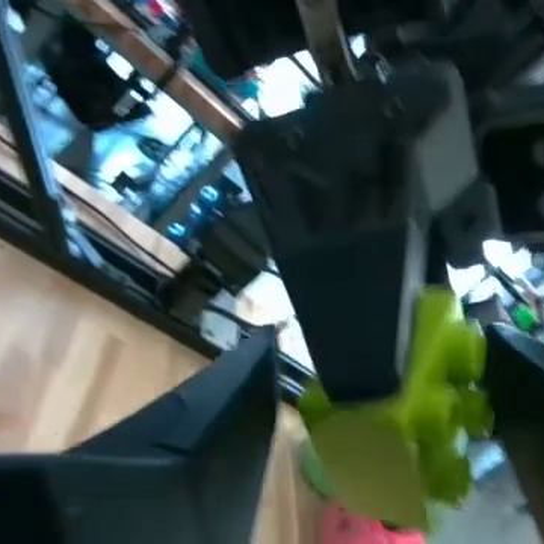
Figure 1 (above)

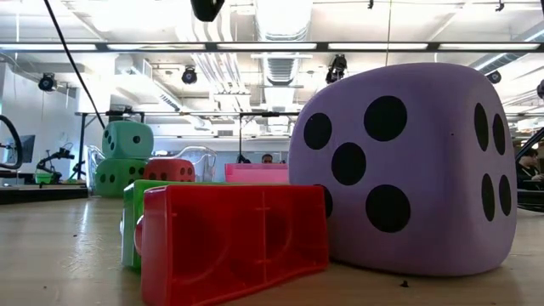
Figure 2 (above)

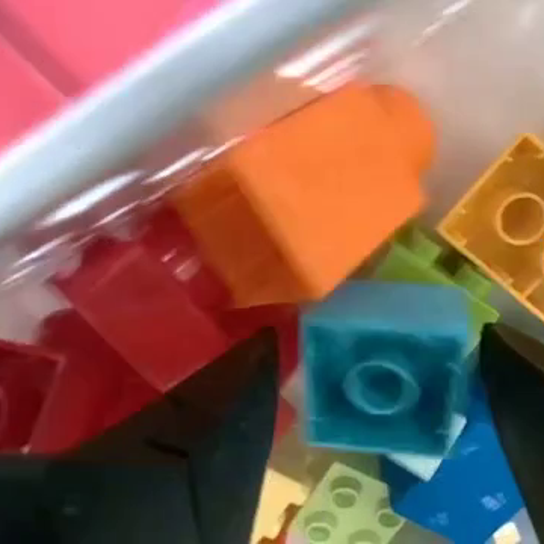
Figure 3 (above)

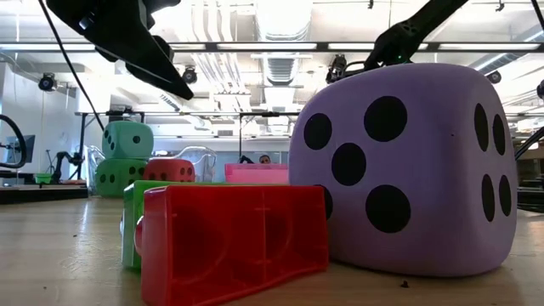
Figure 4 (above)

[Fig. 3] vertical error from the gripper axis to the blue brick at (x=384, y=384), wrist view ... down by 2 millimetres
